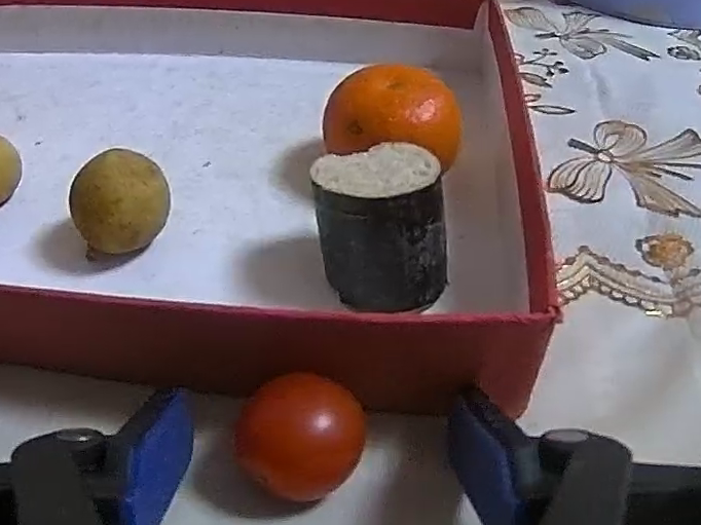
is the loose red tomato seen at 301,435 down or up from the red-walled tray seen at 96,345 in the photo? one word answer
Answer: Down.
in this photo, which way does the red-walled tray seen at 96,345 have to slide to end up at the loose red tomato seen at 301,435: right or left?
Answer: Right.
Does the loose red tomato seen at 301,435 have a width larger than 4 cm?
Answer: Nope.
